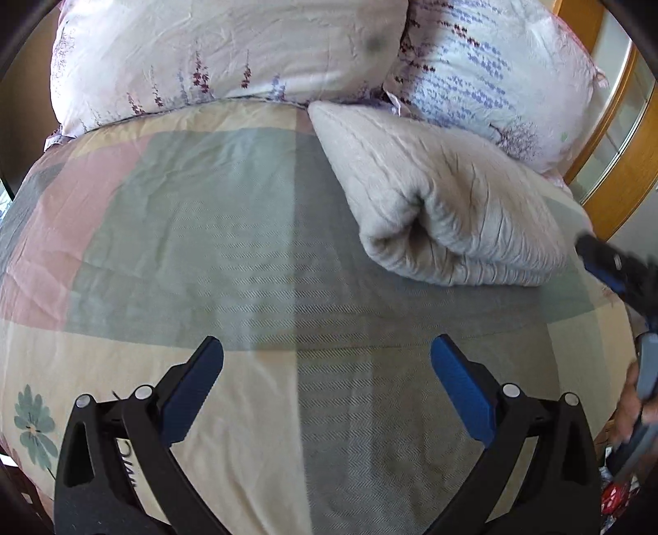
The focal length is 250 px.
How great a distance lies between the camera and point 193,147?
20.5 centimetres

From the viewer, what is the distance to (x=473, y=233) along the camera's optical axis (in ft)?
0.422

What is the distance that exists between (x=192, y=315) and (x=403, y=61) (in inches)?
15.68

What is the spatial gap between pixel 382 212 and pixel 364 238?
18 millimetres

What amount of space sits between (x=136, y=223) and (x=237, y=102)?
21.1cm

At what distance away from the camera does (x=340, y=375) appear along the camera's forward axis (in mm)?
123

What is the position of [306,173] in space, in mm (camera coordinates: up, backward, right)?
(82, -204, -16)

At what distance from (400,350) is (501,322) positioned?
0.094m

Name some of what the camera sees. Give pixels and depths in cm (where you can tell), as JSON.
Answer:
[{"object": "cream cable-knit sweater", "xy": [448, 206]}, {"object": "checked bedspread", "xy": [185, 231], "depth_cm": 15.5}]

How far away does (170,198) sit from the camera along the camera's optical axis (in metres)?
0.168

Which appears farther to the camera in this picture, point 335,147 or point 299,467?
point 335,147

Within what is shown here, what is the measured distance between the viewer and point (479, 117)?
283 mm

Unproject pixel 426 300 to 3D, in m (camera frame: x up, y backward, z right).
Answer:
(-0.019, -0.156, 0.066)

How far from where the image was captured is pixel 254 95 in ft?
0.843

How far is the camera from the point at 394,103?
0.959 ft

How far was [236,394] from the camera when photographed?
4.32 inches

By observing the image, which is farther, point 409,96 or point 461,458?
point 409,96
